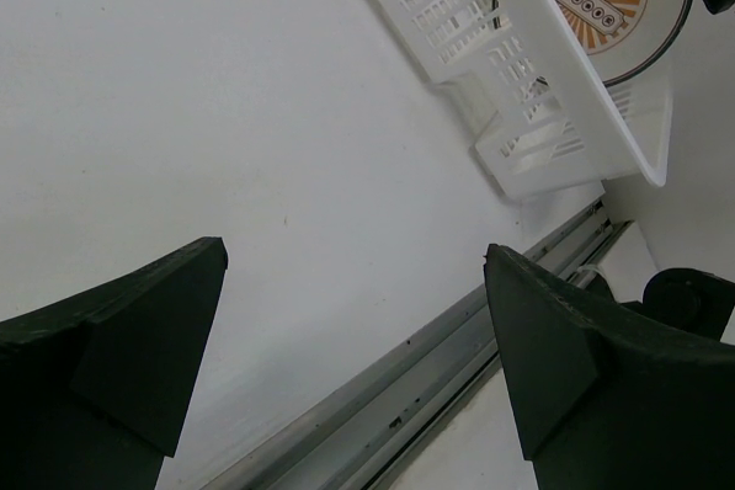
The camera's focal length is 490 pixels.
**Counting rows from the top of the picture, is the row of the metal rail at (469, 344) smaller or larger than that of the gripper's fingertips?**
The row number is larger for the metal rail at (469, 344).

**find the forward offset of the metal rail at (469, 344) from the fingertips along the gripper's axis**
Around 0.077 m forward.

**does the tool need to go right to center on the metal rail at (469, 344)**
Yes.

